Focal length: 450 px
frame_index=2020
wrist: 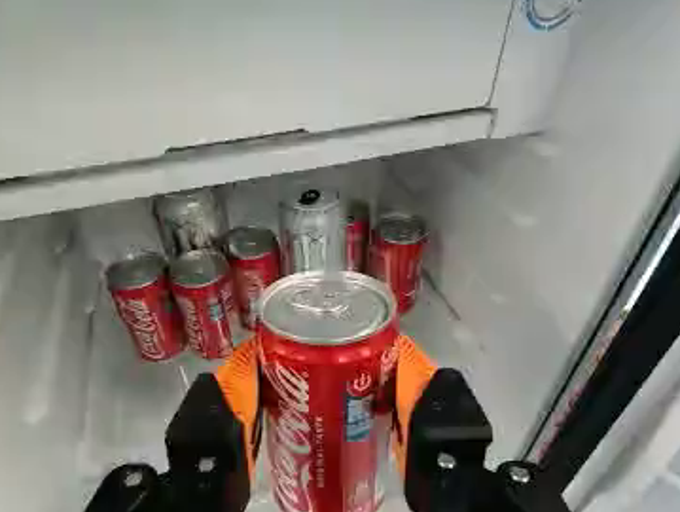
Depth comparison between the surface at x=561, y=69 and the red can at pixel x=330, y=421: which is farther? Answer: The surface at x=561, y=69 lies farther out.
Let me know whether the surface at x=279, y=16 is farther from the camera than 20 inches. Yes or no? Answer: No.
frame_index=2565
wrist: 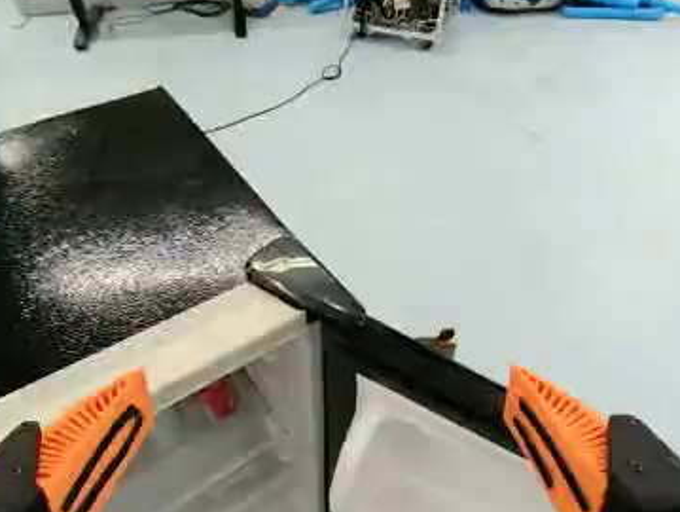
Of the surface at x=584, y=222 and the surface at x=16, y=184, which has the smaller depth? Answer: The surface at x=16, y=184 is nearer the lens.
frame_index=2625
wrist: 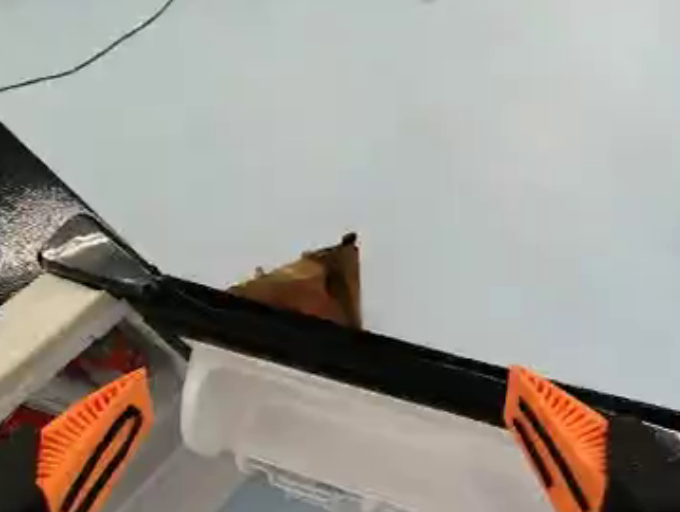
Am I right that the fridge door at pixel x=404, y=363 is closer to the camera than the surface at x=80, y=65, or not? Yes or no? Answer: Yes.
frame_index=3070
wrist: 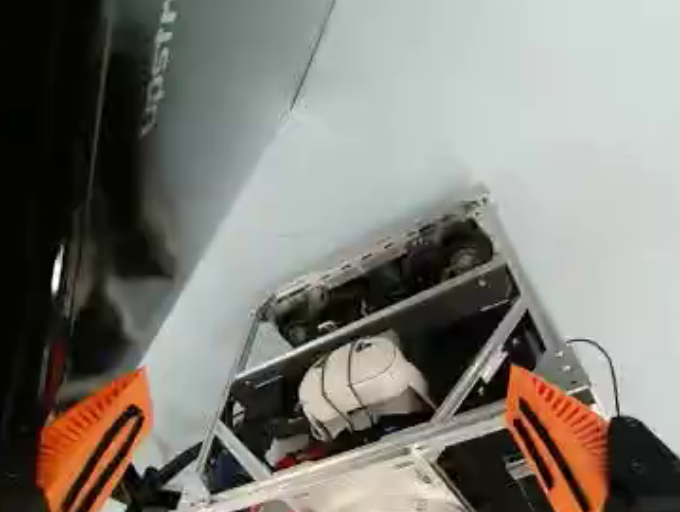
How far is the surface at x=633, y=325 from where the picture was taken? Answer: 42.0 inches, roughly.
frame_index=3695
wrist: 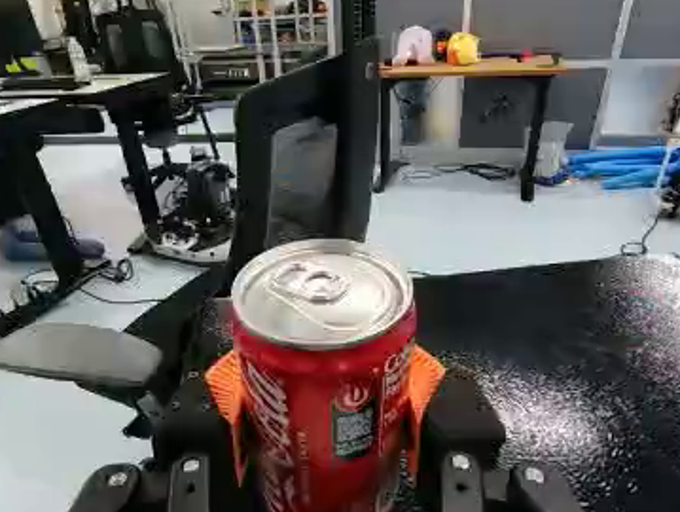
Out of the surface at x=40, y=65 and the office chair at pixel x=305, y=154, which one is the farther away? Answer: The surface at x=40, y=65 is further away.
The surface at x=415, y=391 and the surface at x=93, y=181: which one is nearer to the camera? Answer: The surface at x=415, y=391 is closer.
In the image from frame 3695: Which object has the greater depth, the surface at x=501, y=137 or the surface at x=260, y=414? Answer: The surface at x=501, y=137, I'd say.
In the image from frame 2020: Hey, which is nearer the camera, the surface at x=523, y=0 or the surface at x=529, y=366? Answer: Going with the surface at x=523, y=0.
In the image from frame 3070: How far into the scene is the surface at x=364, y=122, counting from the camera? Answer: It's roughly 34.5 inches from the lens.
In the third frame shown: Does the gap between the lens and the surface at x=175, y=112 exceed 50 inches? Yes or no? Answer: Yes.
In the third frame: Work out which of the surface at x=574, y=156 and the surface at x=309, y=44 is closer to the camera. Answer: Looks like the surface at x=574, y=156.
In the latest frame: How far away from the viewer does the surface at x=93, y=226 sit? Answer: Somewhere near 105.6 inches.
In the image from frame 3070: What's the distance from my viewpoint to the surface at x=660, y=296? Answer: Its depth is about 40.4 inches.
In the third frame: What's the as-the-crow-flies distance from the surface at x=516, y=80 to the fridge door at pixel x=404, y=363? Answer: Just about 63.2 inches.
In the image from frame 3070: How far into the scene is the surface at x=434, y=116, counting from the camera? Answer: Depth: 34.0 inches.
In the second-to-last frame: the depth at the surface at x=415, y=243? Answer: I'd say 35.6 inches.
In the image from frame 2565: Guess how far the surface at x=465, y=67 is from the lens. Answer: That's 96.2 inches.
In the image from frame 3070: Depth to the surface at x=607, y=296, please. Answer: Maybe 40.7 inches.
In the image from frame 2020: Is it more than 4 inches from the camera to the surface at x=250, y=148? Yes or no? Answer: Yes.
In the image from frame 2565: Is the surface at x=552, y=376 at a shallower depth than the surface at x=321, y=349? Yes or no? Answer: No.
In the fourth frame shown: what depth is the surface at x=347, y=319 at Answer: That's 36.5 inches.
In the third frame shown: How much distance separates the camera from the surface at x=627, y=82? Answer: 63.2 inches, roughly.
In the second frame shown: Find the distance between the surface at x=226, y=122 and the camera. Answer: About 81.2 inches from the camera.
